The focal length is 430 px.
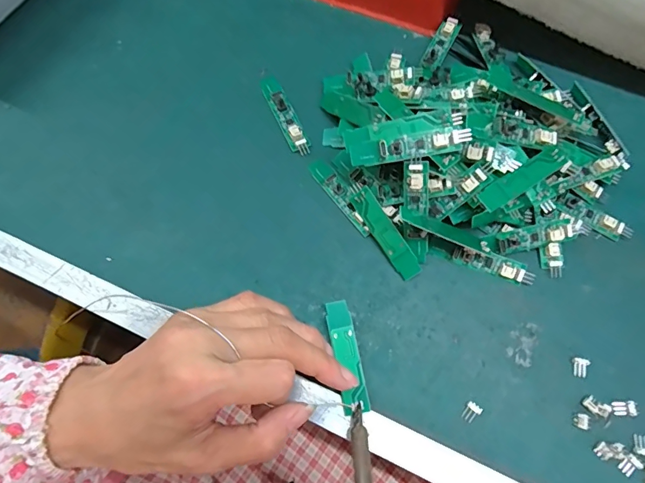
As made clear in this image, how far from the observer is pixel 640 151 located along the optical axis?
0.290 meters

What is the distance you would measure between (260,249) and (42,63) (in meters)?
0.218

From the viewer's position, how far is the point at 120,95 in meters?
0.312

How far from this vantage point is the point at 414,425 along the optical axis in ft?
0.807

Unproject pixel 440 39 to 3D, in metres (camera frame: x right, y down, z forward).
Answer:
(0.087, -0.149, 0.317)

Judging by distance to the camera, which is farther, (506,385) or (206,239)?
(206,239)

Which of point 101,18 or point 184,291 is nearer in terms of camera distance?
point 184,291

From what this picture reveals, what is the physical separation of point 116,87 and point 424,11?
0.766 feet

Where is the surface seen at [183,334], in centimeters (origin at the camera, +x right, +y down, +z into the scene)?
(-6.6, 4.5, 20.6)

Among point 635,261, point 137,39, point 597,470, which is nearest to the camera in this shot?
point 597,470

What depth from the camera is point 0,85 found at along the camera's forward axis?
311mm

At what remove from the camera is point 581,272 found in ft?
0.885

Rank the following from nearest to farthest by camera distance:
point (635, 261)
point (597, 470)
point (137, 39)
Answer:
point (597, 470) < point (635, 261) < point (137, 39)

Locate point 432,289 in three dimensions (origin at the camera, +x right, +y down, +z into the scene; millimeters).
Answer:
(68, 30, 268)

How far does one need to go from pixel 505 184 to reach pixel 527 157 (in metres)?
0.025

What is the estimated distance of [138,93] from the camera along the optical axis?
312mm

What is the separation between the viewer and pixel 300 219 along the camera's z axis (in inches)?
11.22

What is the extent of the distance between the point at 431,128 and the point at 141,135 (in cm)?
19.8

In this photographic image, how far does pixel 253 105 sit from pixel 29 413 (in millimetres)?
225

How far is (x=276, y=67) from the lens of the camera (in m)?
0.320

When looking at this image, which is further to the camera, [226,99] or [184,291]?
[226,99]

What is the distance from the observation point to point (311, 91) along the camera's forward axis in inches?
12.28

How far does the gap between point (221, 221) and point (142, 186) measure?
0.060 m
